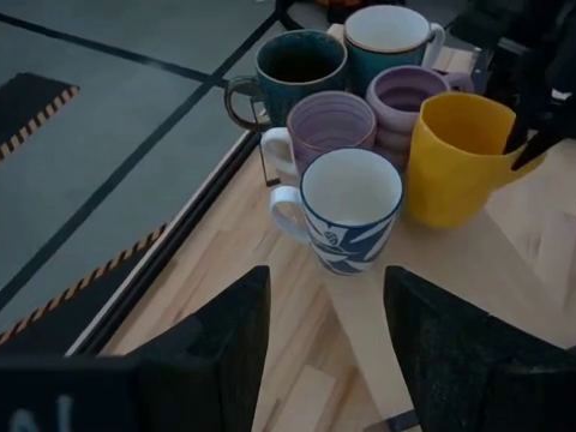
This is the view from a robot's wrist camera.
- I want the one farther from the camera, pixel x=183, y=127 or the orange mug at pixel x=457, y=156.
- pixel x=183, y=127
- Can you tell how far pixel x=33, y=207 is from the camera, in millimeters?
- 1788 millimeters
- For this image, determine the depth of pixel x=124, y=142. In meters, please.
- 1.987 meters
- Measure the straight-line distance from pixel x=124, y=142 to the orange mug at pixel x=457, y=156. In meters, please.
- 1.973 meters
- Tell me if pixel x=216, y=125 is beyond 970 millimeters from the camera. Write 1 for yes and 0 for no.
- 1
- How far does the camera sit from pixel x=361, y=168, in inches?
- 12.9 inches
